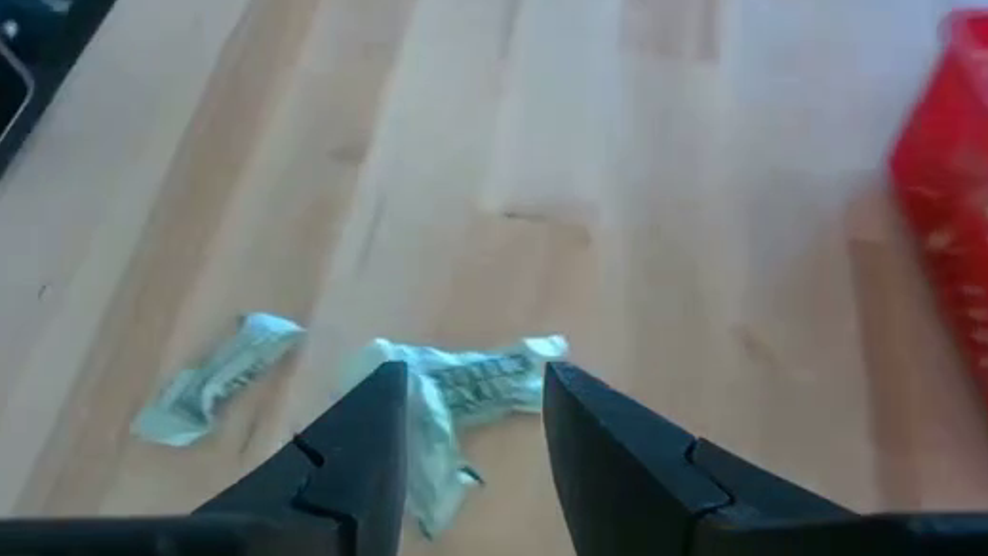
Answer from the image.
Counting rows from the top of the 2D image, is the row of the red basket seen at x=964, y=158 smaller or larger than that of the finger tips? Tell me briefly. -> The row number is smaller for the red basket seen at x=964, y=158.
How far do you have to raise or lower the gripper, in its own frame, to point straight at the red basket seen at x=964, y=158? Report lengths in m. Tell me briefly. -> Go 0.028 meters up.
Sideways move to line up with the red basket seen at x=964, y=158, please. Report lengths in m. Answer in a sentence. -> The side offset from the fingertips to the red basket seen at x=964, y=158 works out to 0.147 meters right.
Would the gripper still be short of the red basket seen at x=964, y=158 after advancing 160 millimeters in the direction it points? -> No
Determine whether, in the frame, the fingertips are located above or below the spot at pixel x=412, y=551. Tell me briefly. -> The fingertips appear above the spot at pixel x=412, y=551 in the frame.
